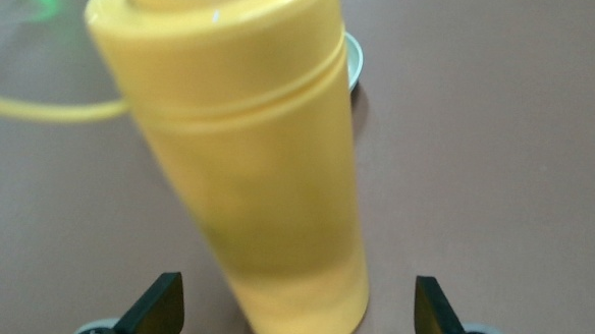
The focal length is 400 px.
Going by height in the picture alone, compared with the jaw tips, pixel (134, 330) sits lower.
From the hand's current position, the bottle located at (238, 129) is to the left.
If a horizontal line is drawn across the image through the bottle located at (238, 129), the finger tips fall below it.
